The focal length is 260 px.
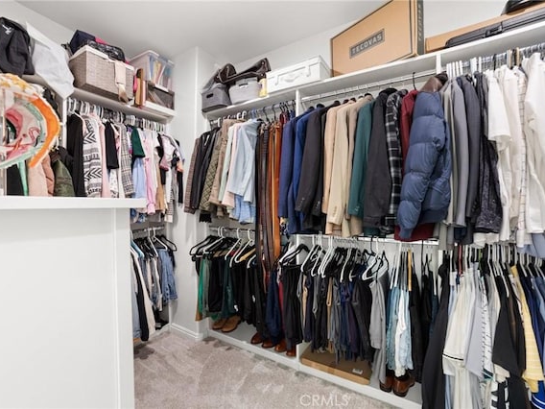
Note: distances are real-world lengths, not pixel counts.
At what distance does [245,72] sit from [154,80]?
2.77 ft

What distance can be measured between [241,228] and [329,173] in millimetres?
1221

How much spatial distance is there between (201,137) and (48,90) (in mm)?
1008

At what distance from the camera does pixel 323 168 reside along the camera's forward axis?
1.52m

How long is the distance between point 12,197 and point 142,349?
6.95 feet

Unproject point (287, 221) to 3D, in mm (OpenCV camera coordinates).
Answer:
(101, 112, 1726)

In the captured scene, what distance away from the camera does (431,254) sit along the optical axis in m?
1.70

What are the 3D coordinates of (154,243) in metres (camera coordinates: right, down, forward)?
(-1.09, 0.36, 2.44)

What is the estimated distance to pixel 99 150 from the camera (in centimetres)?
189

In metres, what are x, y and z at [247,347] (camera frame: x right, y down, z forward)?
(-0.21, 1.17, 2.15)

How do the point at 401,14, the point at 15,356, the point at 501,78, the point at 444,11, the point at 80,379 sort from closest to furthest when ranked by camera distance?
the point at 15,356
the point at 80,379
the point at 501,78
the point at 401,14
the point at 444,11

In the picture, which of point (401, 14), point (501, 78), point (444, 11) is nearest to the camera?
point (501, 78)

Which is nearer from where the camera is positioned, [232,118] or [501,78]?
[501,78]

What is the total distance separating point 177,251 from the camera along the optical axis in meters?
2.50

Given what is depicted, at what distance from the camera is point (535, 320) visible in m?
1.14

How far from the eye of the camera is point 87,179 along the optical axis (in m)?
1.84

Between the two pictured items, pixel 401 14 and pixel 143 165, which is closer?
pixel 401 14

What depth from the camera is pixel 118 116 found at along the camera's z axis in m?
2.24

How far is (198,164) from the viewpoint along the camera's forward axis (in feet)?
7.18

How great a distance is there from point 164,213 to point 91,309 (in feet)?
5.70

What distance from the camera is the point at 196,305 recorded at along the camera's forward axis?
7.73 ft

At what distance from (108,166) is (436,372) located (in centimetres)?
243

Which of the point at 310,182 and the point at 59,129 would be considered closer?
the point at 59,129
